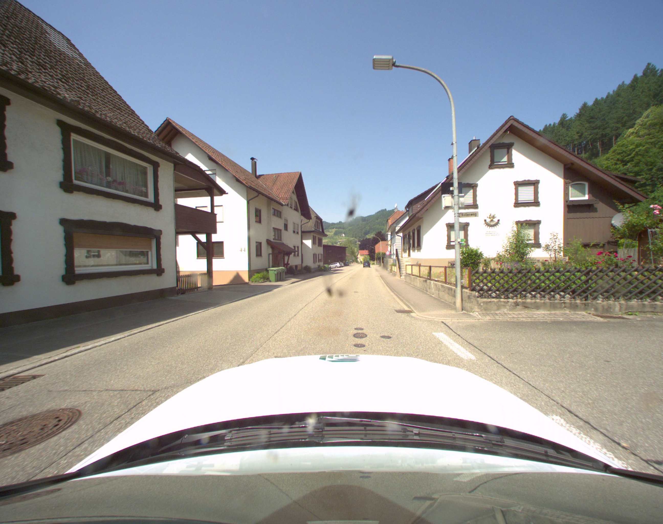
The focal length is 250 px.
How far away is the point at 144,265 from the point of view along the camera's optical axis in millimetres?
9471

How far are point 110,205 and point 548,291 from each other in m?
13.1

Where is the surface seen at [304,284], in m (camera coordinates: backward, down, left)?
(-18.30, 1.72, 2.37)

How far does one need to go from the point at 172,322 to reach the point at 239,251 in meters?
13.3

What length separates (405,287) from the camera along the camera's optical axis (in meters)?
13.8

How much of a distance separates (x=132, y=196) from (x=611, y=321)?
14.1 meters

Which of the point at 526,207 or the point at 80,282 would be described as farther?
the point at 526,207

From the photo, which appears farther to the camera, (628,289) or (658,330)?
(628,289)

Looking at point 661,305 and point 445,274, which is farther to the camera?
point 445,274

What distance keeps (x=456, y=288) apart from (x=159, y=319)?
8.49 meters

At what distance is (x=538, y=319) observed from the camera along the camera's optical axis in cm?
574

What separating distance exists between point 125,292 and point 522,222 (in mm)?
20314

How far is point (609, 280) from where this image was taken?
612 cm

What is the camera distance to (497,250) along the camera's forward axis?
1575cm

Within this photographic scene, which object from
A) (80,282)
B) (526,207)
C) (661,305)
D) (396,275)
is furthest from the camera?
(396,275)

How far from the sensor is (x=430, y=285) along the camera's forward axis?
1079 centimetres

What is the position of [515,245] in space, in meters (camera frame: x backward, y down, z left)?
(-13.63, -0.80, -9.87)

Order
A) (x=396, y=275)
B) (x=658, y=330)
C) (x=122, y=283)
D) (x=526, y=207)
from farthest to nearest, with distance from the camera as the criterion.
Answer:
(x=396, y=275) > (x=526, y=207) > (x=122, y=283) > (x=658, y=330)

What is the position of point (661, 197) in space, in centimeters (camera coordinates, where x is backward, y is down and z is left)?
(-2575, -644, -3376)

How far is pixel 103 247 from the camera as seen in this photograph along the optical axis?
8.00 metres

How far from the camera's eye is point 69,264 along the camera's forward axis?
23.0ft

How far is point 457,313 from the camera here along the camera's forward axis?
22.8 ft

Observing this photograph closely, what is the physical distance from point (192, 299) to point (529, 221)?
18997mm
